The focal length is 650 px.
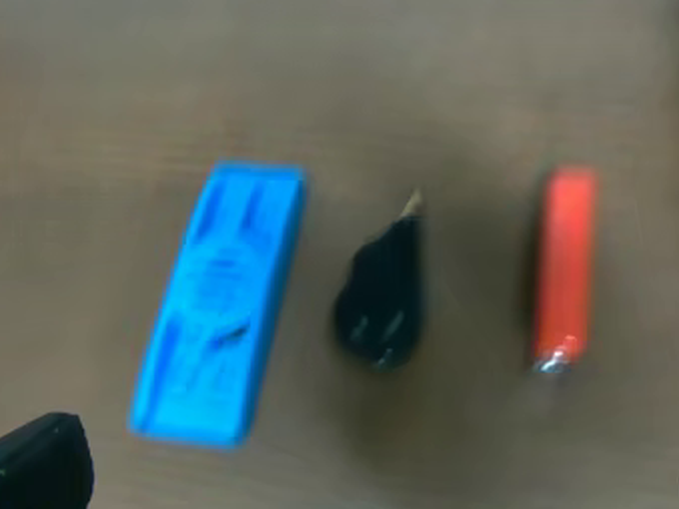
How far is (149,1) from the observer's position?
468mm

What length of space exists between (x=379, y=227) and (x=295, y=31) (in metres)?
0.164

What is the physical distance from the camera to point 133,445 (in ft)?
1.079

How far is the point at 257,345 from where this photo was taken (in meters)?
0.320

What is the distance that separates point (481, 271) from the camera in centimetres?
34.3

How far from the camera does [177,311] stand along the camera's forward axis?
0.328m

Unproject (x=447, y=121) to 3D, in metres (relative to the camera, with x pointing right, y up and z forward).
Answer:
(0.066, 0.081, 0.388)

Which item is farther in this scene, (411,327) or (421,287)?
(421,287)

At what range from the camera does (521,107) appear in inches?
15.19

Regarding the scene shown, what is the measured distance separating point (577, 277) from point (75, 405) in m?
0.256

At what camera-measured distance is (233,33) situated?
443 millimetres

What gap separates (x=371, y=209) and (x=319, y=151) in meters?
0.052

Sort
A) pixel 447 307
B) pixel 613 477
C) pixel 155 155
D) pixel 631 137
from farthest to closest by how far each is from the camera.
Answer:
1. pixel 155 155
2. pixel 631 137
3. pixel 447 307
4. pixel 613 477

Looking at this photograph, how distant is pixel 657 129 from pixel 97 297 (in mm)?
334

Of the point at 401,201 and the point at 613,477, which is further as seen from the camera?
the point at 401,201

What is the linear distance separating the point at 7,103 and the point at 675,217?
42.3cm

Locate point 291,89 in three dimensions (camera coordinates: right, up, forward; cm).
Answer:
(-3.0, 10.6, 41.5)

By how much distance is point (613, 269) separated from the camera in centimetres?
33.3

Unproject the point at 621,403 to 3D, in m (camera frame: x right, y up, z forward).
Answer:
(0.135, -0.071, 0.304)

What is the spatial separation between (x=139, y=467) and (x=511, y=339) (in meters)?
0.192

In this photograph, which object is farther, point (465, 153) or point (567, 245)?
point (465, 153)

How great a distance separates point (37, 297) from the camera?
14.66 inches

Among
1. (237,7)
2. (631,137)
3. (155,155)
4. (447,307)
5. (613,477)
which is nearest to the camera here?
(613,477)
